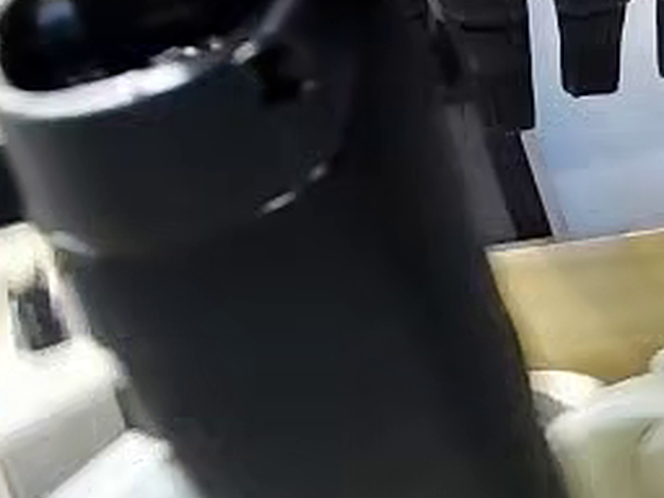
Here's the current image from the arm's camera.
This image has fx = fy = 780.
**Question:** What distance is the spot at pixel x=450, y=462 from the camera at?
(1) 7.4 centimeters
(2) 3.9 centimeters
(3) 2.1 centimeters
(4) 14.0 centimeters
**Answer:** (1)

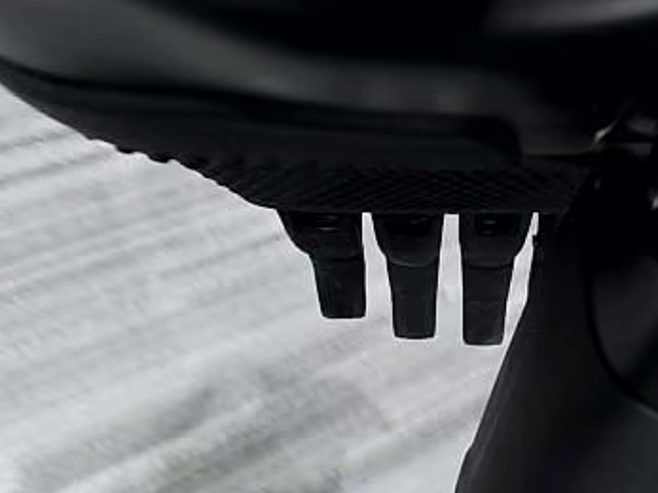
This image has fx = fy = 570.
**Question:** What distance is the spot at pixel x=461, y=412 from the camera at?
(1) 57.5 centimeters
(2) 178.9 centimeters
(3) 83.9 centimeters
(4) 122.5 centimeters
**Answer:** (1)

